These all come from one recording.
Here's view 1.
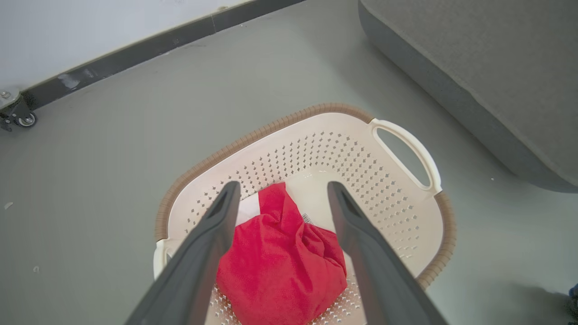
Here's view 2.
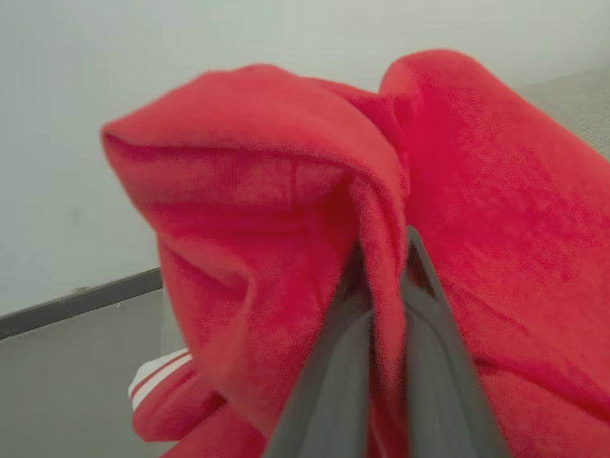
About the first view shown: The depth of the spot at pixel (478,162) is 0.457 m.
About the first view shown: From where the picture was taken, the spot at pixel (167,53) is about 0.562 m away.
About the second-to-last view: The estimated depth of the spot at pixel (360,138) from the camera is 0.317 m.
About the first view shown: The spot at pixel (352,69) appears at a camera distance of 0.555 m.
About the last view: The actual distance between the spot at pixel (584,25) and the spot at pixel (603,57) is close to 0.075 m.
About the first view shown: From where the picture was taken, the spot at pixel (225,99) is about 0.508 m away.
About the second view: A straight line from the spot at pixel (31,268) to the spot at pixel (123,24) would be 0.415 m long.
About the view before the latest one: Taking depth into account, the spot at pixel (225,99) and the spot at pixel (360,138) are 0.338 m apart.
